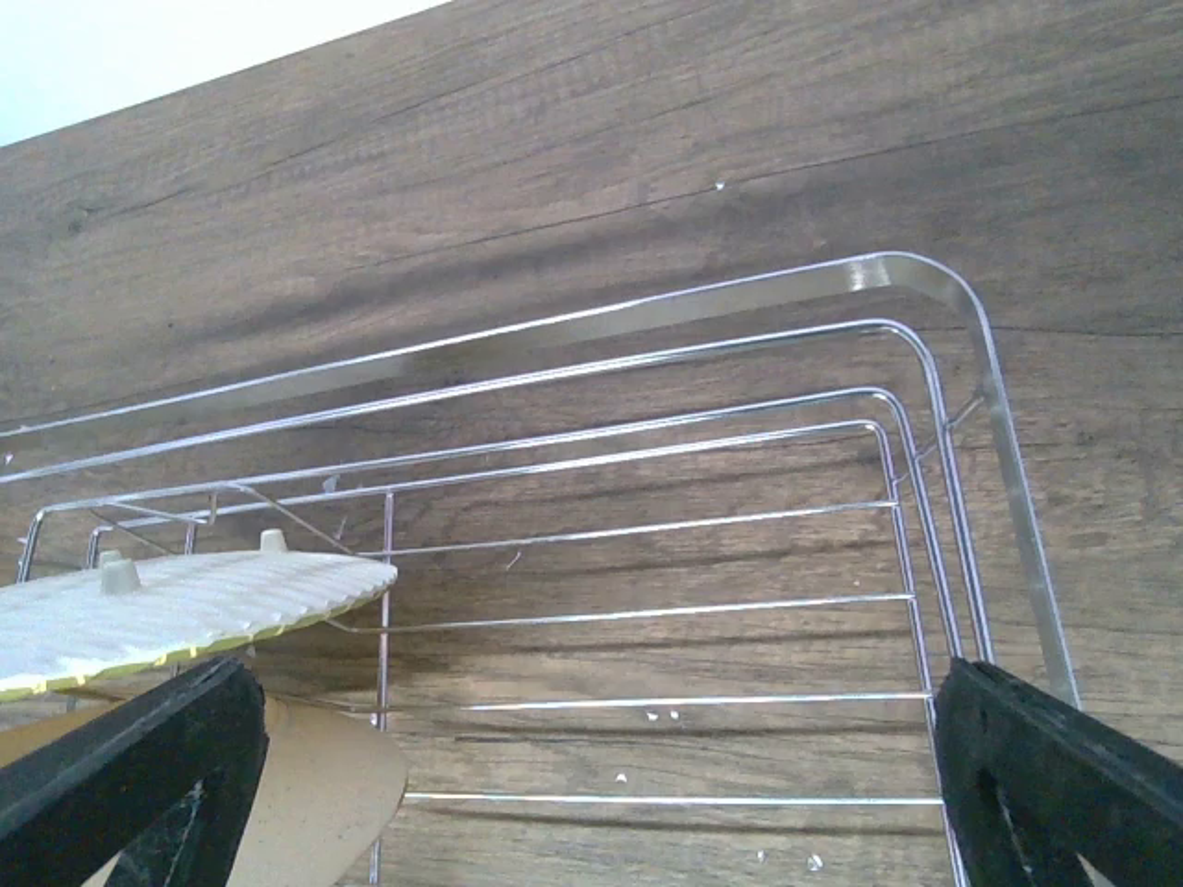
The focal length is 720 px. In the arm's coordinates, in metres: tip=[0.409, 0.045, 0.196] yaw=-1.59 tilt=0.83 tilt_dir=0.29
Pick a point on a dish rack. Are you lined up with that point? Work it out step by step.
Dish rack: pixel (679, 522)
Where the gripper would land if lowered vertically: (757, 703)
Gap right in the picture ≈ -0.025 m
Gap up in the picture ≈ 0.068 m
Picture right, in the arm's axes = (cos(yaw), sin(yaw)) = (cos(-1.59), sin(-1.59)) = (-0.019, -1.000)
Picture up, in the arm's axes = (-sin(yaw), cos(yaw)) = (1.000, -0.019)
Move = gap right × picture right + gap up × picture up = -0.025 × (-0.019, -1.000) + 0.068 × (1.000, -0.019) = (0.068, 0.024) m
New position = tip + move = (0.409, 0.045) + (0.068, 0.024) = (0.477, 0.069) m
Length of the move = √(0.068² + 0.024²) = 0.072 m
Lined up (within 0.02 m)? 0.072 ≥ 0.02, so no
